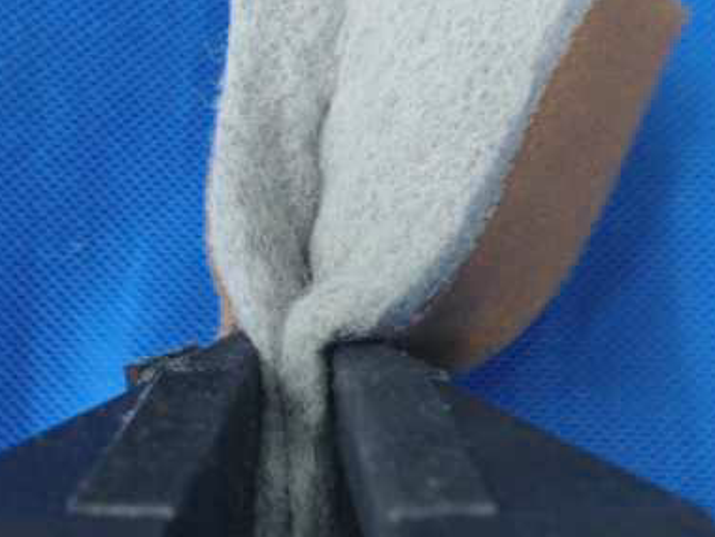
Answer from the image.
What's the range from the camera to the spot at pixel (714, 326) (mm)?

Approximately 168 millimetres.

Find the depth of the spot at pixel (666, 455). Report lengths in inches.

It's about 7 inches away.

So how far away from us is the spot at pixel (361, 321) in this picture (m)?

Roughly 0.15 metres from the viewpoint.

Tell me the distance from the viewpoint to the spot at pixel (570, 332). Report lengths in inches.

The depth is 7 inches.

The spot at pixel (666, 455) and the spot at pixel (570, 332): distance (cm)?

approx 2 centimetres

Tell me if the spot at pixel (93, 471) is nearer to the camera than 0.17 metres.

yep

